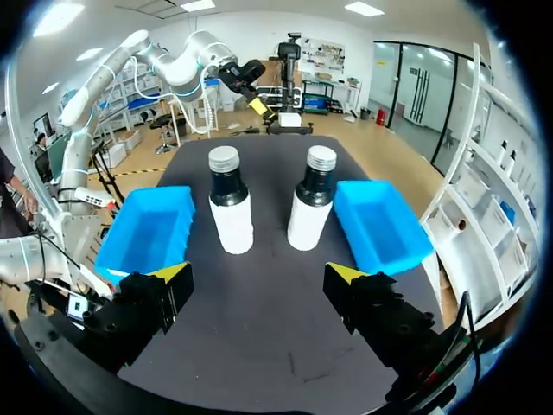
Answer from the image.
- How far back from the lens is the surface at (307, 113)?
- 353.0 centimeters
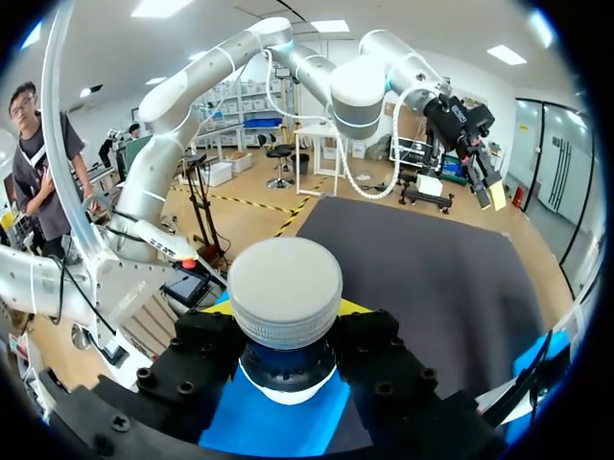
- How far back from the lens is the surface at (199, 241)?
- 154.8 centimeters
